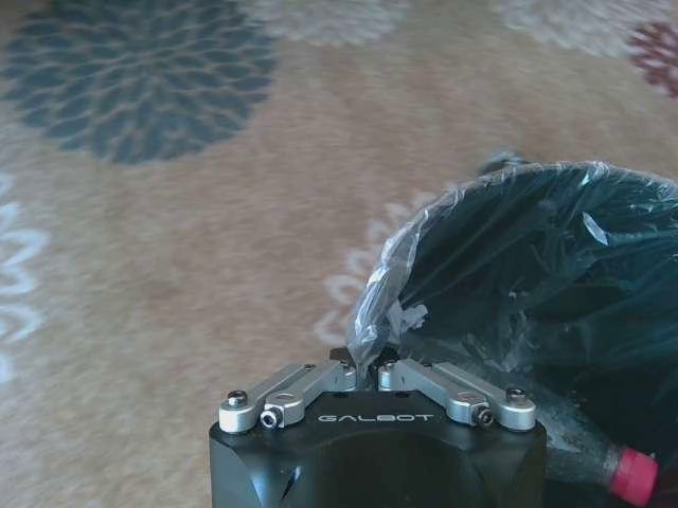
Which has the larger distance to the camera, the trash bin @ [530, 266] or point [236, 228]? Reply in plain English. Probably point [236, 228].
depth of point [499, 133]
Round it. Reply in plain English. Point [499, 133] sits about 64 centimeters away.
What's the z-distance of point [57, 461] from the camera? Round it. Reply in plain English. 40 centimeters, roughly.
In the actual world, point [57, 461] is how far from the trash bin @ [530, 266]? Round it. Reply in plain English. roughly 46 centimeters
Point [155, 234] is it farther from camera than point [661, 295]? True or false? True
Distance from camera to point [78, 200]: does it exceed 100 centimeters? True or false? False
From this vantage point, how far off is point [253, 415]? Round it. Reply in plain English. It's roughly 12 centimeters from the lens.
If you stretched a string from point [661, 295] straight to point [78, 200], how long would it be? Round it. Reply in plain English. It comes to 58 centimeters.
